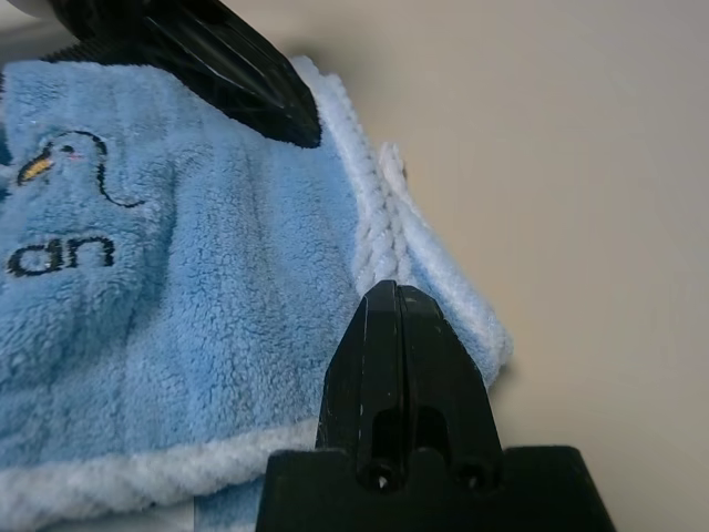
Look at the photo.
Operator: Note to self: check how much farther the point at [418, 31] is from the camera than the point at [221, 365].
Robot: 13.1 cm
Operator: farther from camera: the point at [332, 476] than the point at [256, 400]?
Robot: No
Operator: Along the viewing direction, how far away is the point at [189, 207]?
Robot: 10.7 cm
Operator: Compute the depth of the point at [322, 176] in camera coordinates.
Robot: 14.1 cm
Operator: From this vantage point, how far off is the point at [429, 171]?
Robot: 16.3 cm
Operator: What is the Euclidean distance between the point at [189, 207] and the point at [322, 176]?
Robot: 4.8 cm
